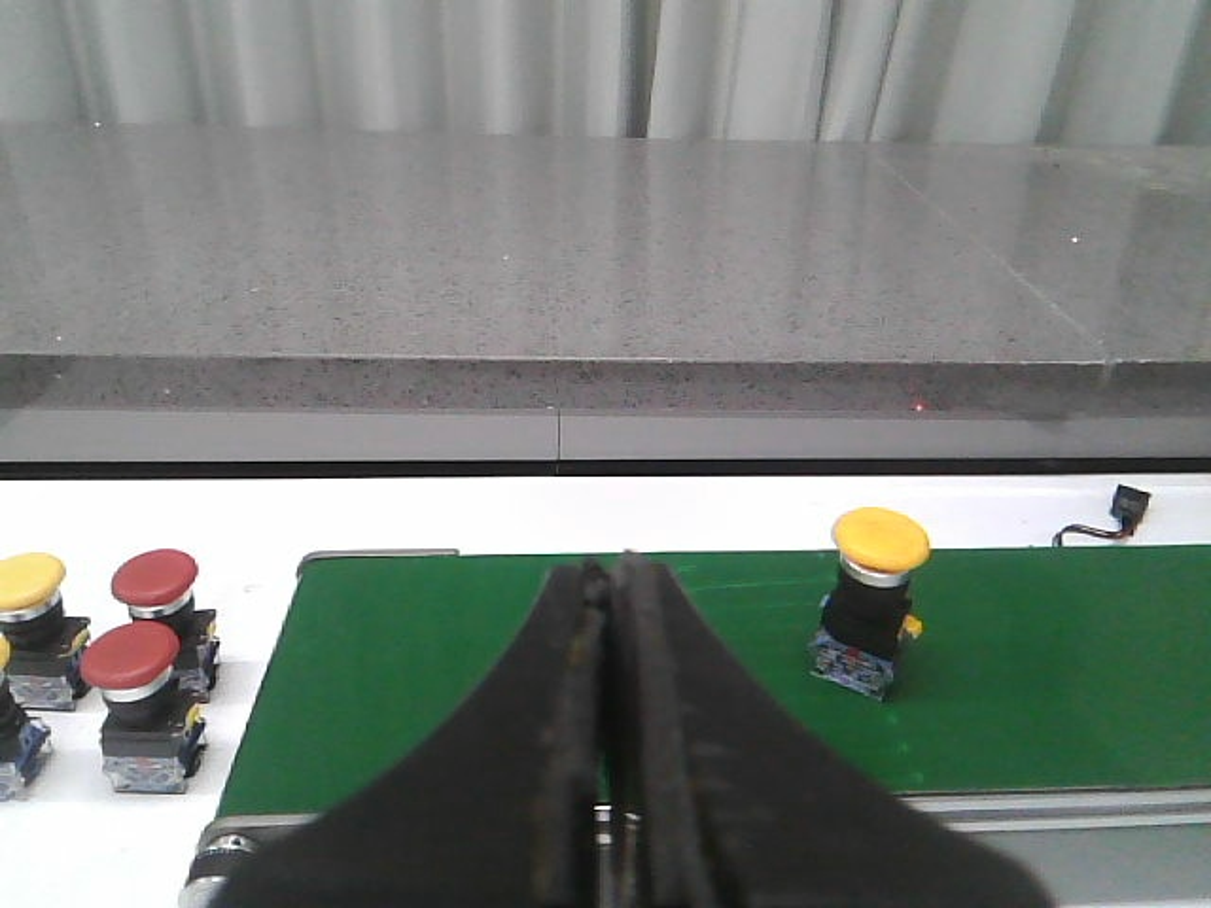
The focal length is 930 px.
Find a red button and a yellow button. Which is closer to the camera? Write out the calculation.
Red button: pixel (161, 576), depth ≈ 44.4 cm
Yellow button: pixel (880, 540), depth ≈ 38.1 cm
Compare the depths: 38.1 < 44.4
Closer: yellow button
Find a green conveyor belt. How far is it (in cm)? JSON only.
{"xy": [1056, 672], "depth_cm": 41.0}
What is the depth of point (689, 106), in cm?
115.7
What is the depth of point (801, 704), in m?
0.391
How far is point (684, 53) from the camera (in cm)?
111.7
